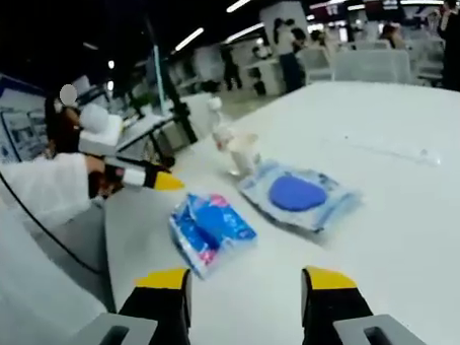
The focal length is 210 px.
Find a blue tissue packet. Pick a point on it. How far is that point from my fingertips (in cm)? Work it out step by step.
Where the fingertips would meet: at (259, 262), depth: about 12.8 cm
Blue tissue packet: at (207, 229), depth: about 30.9 cm
Ahead = object depth - fingertip depth = 30.9 - 12.8 = 18.1 cm
Right of the fingertips: about -6.2 cm
Down from the fingertips: about 2.7 cm
Total distance = sqrt(ahead^2 + right^2 + down^2) = sqrt(18.1^2 + (-6.2)^2 + 2.7^2) = 19.3 cm
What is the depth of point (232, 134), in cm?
45.0
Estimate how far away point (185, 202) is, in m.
0.365
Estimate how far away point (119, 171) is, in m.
0.290
